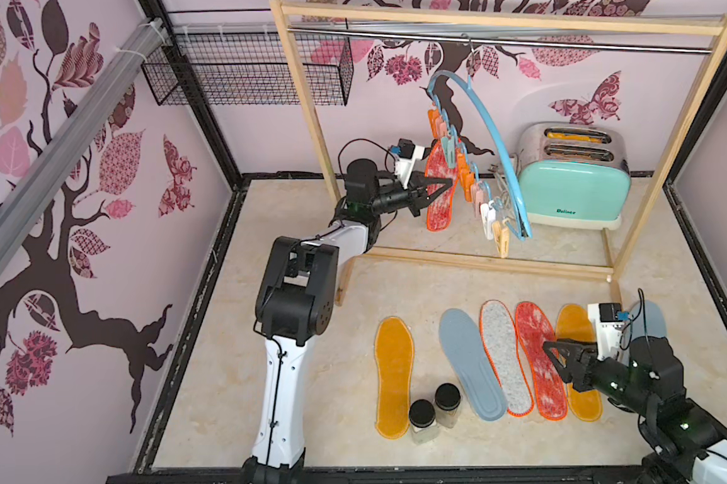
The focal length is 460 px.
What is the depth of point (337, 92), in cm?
86.7
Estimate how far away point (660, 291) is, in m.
1.019
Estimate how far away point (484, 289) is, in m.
1.020
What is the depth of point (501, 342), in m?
0.931
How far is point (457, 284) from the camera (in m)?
1.029
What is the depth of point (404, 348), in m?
0.922
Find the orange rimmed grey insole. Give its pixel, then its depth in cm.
(496, 323), 95.6 cm
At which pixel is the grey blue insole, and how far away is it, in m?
(458, 330), 0.954 m
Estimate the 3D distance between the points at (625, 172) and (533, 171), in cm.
20.0
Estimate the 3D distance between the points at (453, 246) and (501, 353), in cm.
28.5
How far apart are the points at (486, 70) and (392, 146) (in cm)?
33.4
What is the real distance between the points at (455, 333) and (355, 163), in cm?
40.3
